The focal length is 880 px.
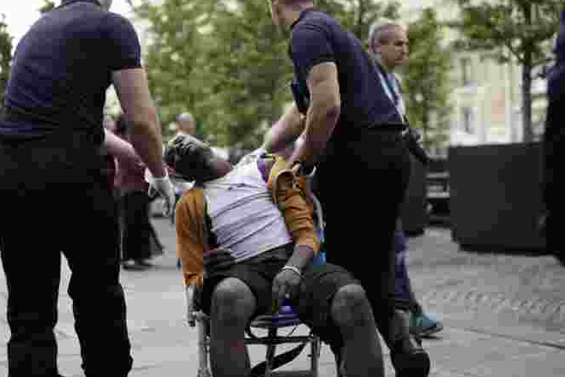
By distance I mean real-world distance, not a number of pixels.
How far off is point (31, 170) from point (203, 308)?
34.1 inches

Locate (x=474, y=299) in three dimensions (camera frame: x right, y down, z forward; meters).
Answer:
(1.71, 0.99, 7.95)

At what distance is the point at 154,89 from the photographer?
3018cm

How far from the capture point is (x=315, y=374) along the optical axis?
3905mm

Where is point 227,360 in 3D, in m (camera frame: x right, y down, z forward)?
(-0.20, 0.62, 3.21)

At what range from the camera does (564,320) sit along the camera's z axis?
6.83 m

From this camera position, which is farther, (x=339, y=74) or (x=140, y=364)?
(x=140, y=364)

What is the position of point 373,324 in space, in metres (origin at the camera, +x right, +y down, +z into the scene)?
(0.34, 0.51, 3.31)

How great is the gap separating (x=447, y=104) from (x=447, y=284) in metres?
31.4

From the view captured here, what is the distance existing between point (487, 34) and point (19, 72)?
56.3ft

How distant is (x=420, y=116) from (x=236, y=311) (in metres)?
29.8

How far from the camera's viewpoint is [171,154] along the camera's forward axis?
3.85m

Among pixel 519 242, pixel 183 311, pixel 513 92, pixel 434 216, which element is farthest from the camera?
pixel 513 92

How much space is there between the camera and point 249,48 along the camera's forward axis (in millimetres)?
27226

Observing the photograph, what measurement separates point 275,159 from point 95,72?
92 centimetres

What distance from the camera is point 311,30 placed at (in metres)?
4.08

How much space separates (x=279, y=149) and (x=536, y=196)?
699 centimetres

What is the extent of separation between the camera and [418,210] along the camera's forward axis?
13781 mm

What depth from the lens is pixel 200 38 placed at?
99.3 feet

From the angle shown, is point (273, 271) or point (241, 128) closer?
point (273, 271)

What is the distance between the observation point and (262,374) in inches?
145

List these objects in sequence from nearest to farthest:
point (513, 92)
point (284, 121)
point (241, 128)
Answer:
point (284, 121) < point (241, 128) < point (513, 92)

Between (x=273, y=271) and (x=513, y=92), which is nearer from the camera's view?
(x=273, y=271)
